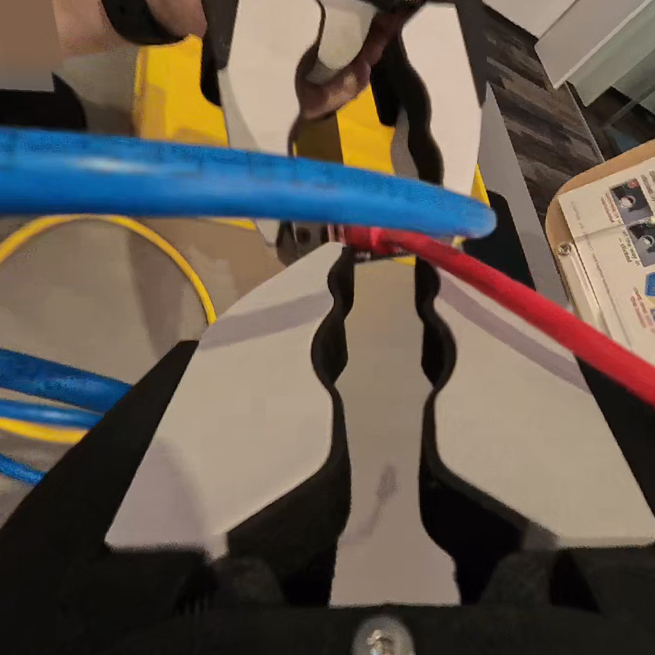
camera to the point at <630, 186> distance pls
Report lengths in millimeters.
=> 417 mm
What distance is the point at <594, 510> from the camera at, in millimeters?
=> 65 mm
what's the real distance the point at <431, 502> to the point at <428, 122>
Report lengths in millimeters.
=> 145 mm
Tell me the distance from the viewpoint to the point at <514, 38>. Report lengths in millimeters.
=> 3127 mm
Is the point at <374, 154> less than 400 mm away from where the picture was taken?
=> No
